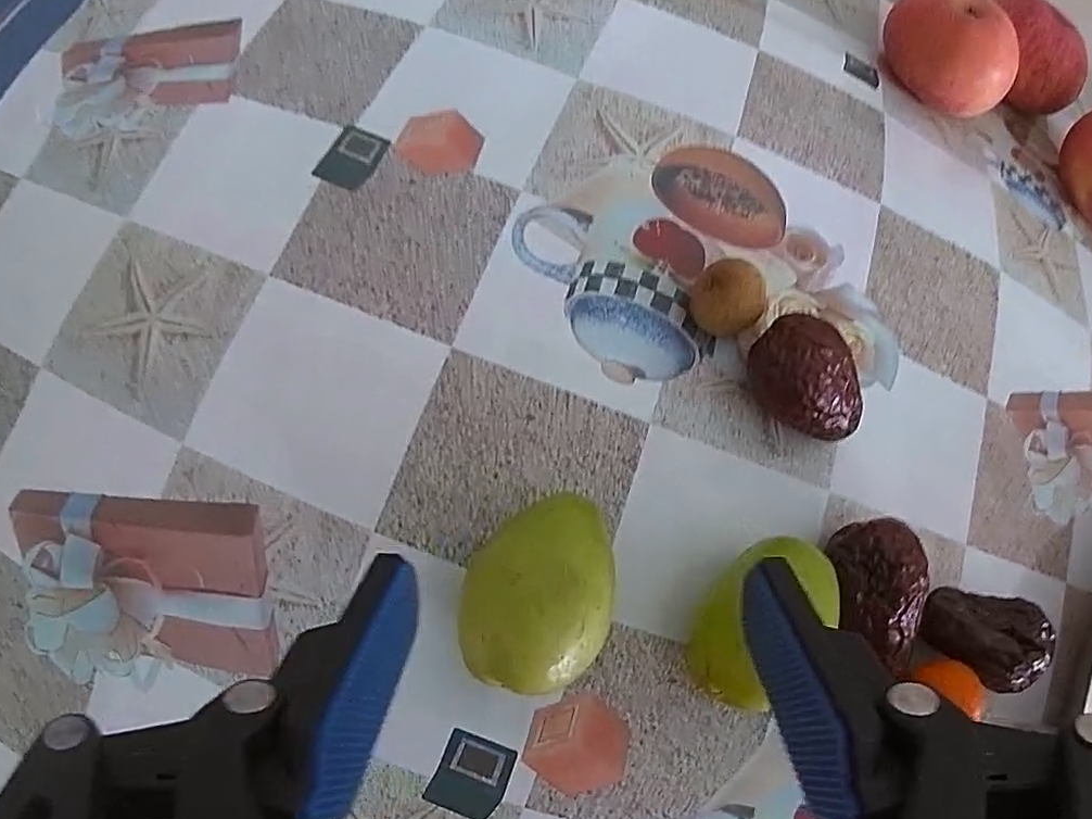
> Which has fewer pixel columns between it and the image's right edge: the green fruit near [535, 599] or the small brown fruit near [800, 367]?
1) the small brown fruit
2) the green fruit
1
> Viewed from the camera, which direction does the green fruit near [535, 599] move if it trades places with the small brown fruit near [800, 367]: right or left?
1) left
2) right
2
